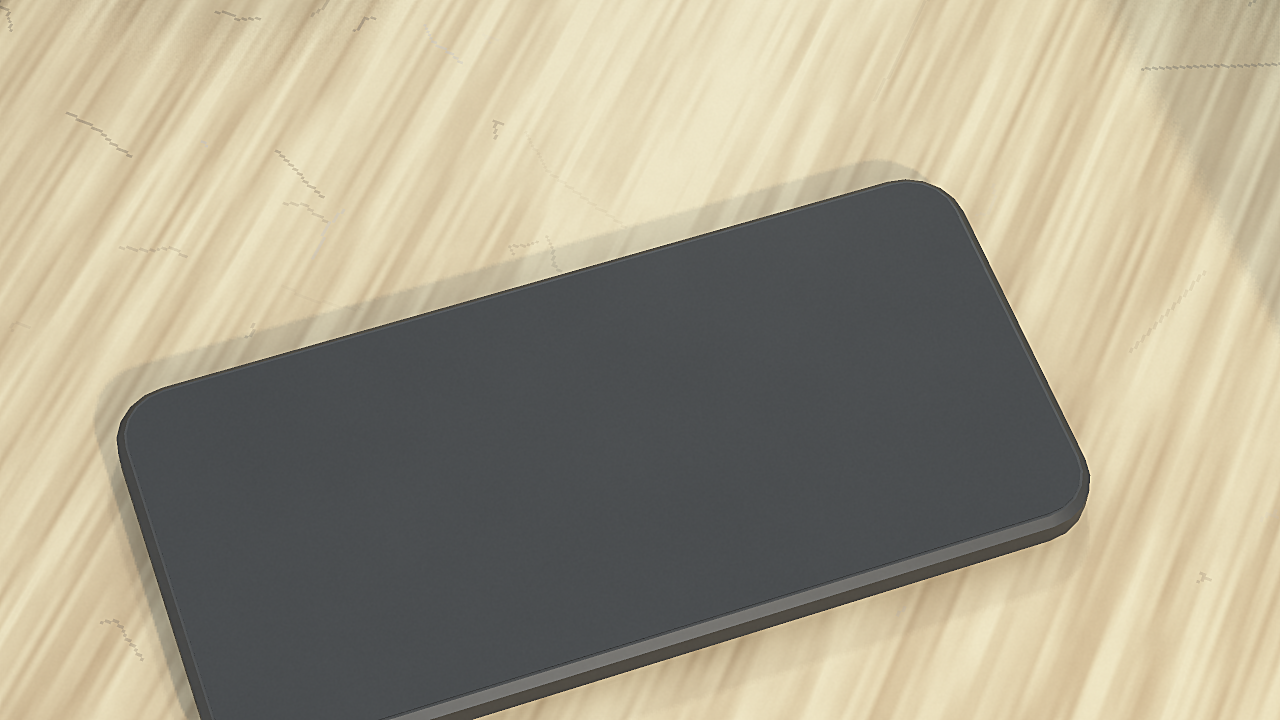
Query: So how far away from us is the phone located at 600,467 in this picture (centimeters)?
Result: Roughly 58.4 cm.
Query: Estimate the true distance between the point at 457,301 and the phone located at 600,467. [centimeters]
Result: Roughly 4.8 cm.
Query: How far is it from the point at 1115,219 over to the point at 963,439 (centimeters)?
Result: Roughly 6.3 cm.
